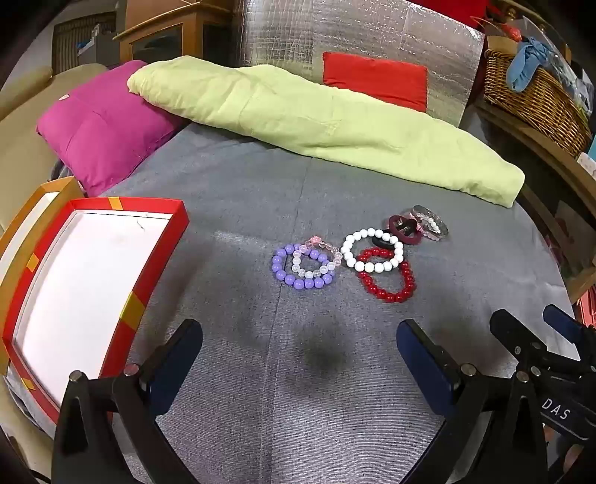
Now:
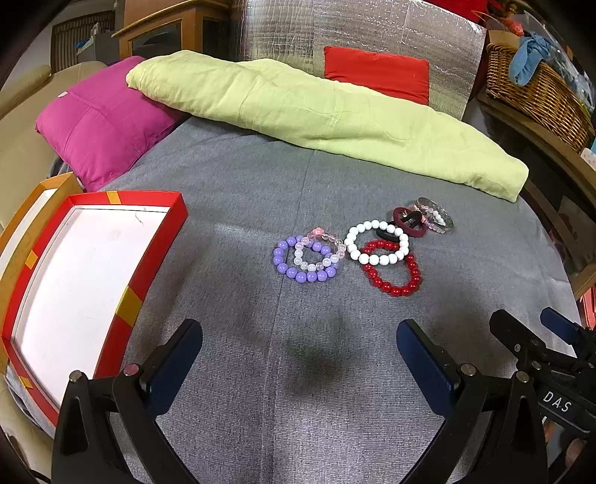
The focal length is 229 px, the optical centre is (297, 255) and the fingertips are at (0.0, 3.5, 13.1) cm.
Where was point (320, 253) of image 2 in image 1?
[318, 260]
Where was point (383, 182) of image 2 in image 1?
[380, 191]
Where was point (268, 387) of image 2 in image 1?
[267, 389]
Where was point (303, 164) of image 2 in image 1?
[301, 173]
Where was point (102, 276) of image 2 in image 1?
[105, 281]
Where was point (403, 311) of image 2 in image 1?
[397, 317]
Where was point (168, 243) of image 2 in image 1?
[170, 250]
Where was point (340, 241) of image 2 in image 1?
[337, 249]
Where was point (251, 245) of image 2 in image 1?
[250, 252]
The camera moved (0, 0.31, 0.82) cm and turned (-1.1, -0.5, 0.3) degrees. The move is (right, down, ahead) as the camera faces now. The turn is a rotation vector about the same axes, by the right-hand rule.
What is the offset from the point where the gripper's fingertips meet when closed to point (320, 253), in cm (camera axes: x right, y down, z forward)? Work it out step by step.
Same point in image 1: (318, 260)
Lens distortion: small
With the camera's turn undone = (318, 260) rotated by (1.1, 0.5, -0.3) degrees = (320, 255)
Disparity in y = 255 - 253 = 2 px, too small to triangulate
Depth by eye ≈ 22.1 cm
Right of the camera = (x - centre x) × depth / focal length = (320 - 297) × 22.1 / 229 = 2.2 cm
Down from the camera = (y - centre y) × depth / focal length = (253 - 255) × 22.1 / 229 = -0.2 cm
Offset = (right, down, depth) - fingertips = (2.2, -0.2, 22.1) - (0.0, 3.5, 13.1) = (2.2, -3.7, 9.0) cm
Between the fingers? no
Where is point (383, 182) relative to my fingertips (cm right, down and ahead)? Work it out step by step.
Same point in image 1: (380, 191)
Lens distortion: small
With the camera's turn undone = (380, 191) rotated by (1.1, 0.5, -0.3) degrees = (382, 186)
Disparity in y = 186 - 182 = 4 px, too small to triangulate
Depth by eye ≈ 31.2 cm
Right of the camera ≈ 12.9 cm
Down from the camera ≈ -10.8 cm
Offset = (right, down, depth) - fingertips = (12.9, -10.8, 31.2) - (0.0, 3.5, 13.1) = (12.9, -14.3, 18.1) cm
Between the fingers? no
